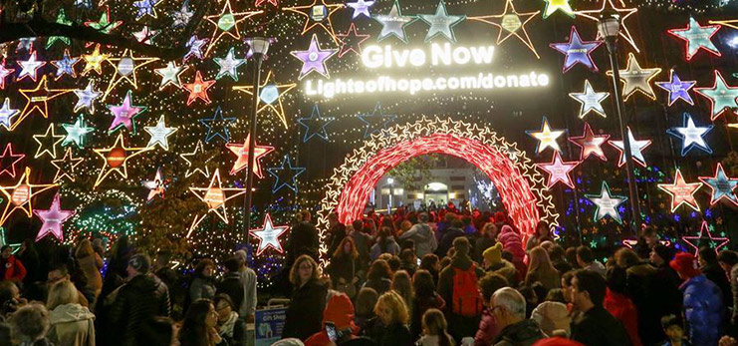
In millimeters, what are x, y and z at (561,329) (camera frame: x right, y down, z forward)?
(1838, 1495, 4543)

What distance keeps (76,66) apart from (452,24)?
586 inches

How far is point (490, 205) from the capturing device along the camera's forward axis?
100 ft

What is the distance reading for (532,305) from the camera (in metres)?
6.16

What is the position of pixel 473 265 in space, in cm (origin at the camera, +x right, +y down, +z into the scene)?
(147, 130, 669)

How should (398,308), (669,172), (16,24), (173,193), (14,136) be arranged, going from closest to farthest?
1. (398,308)
2. (16,24)
3. (173,193)
4. (669,172)
5. (14,136)

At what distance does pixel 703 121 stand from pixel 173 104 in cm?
1803

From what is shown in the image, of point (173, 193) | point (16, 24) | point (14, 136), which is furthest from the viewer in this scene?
point (14, 136)

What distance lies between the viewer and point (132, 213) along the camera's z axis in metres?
16.0

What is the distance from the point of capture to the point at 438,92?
688 inches

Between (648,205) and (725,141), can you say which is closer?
(648,205)

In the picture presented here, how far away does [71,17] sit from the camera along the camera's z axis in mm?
8188

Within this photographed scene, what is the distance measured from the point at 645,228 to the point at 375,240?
5452mm

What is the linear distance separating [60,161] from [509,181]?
1479cm

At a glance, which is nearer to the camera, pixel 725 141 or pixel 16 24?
pixel 16 24

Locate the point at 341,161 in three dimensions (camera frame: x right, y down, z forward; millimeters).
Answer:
(-1100, -471, 18734)

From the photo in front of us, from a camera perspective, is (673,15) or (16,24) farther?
(673,15)

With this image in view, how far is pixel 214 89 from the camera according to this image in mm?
18016

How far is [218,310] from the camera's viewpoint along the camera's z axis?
525 cm

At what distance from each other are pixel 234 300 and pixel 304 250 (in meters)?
2.01

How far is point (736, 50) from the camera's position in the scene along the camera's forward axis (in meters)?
16.3

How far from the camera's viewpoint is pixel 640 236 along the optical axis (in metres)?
8.88

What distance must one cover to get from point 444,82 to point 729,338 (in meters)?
13.3
